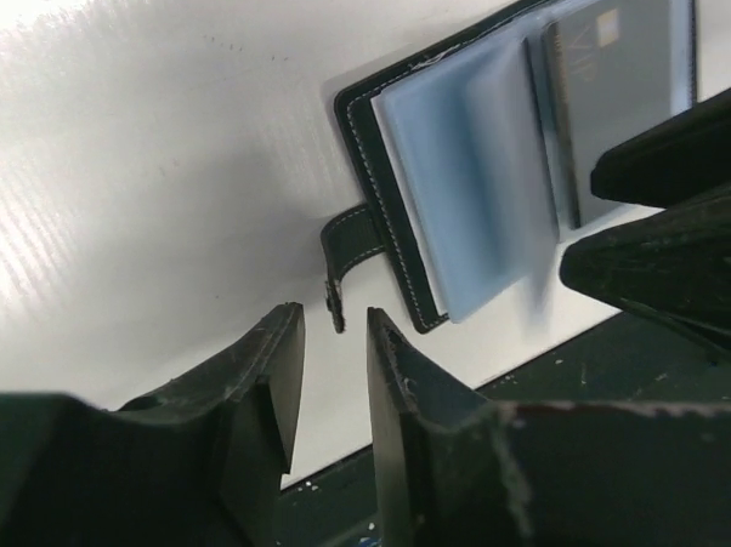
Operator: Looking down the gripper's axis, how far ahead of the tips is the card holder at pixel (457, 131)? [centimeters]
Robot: Approximately 6.1 centimeters
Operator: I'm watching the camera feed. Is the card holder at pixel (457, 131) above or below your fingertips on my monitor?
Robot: Above
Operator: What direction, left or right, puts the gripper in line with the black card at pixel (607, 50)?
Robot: Right
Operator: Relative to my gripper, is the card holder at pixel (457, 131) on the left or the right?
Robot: Right
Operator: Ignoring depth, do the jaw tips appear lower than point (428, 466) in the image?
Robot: No
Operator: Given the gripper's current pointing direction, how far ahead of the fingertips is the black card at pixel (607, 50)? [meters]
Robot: Approximately 0.101 meters
